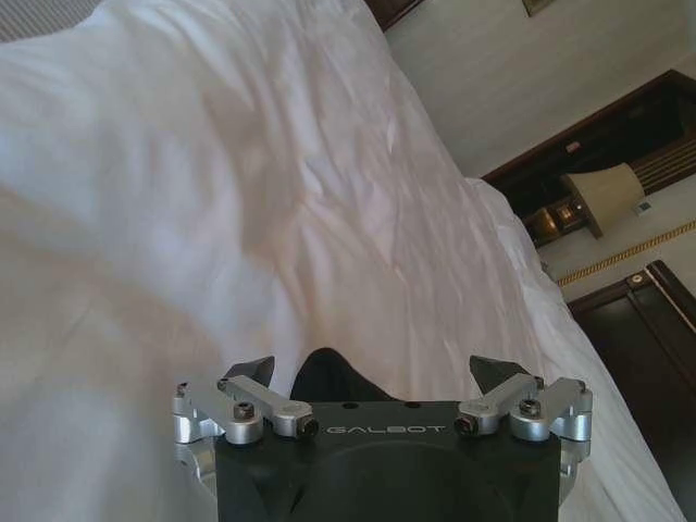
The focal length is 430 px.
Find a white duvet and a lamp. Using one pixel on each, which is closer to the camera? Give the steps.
White duvet: at (233, 187), depth ≈ 25.0 cm
Lamp: at (607, 193), depth ≈ 237.3 cm
Depths: 25.0 < 237.3
Closer to the camera: white duvet
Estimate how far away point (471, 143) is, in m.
3.642
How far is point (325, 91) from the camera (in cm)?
53.1
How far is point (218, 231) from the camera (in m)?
0.229
